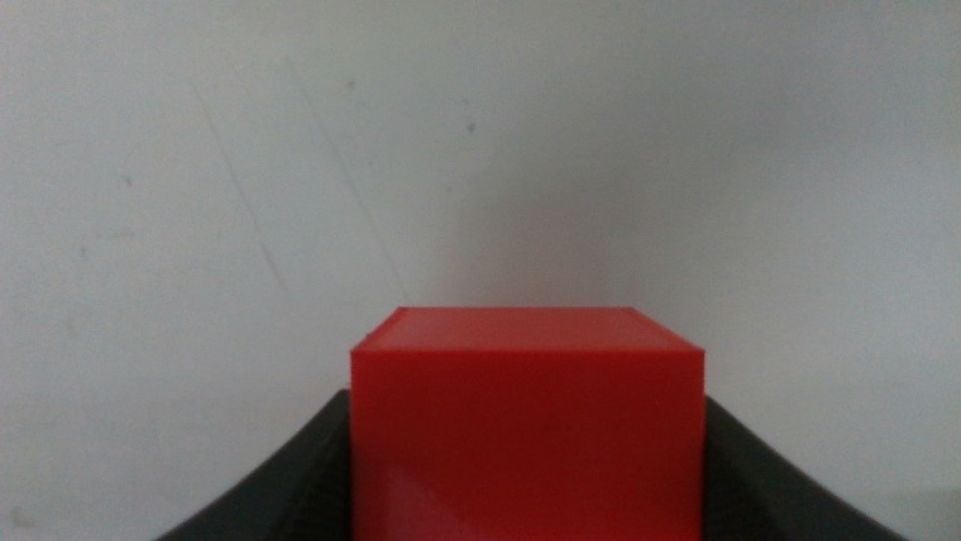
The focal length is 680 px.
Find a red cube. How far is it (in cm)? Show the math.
Pixel: (529, 406)
Opposite edges: (352, 424), (703, 424)
Size in pixels = 703 - 352 = 351 px
True size ~ 5.3 cm
Distance = focal length * true size / size in pixels = 680 * 5.3 / 351 = 10.3 cm
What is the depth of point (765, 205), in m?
0.168
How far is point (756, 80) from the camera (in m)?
0.167
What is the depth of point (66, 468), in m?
0.165
